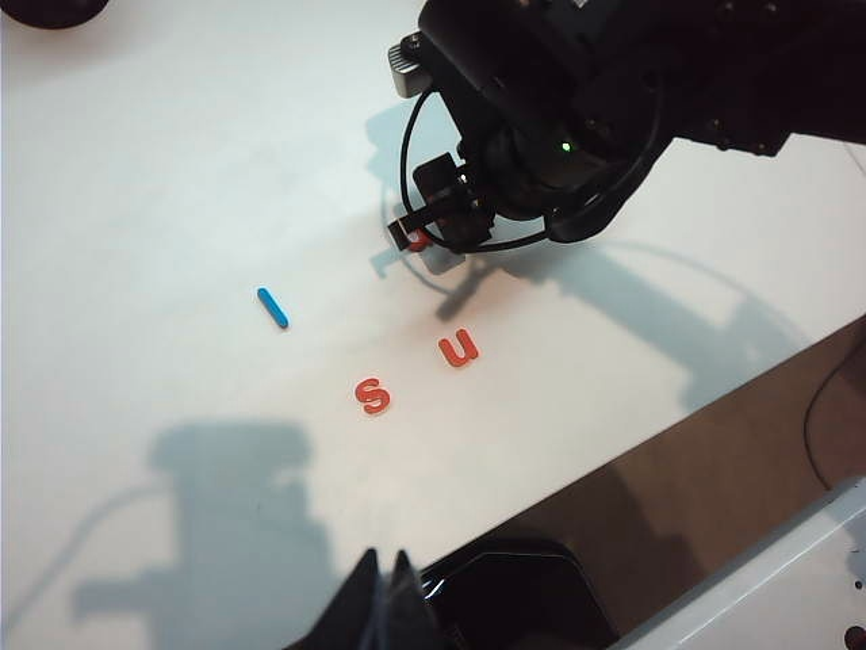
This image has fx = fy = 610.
How far does the hand have to reach forward to get level with the hooked orange-red letter located at 371,396?
around 28 cm

Operator check: the hooked orange-red letter located at 371,396 left or right of TCP?
left

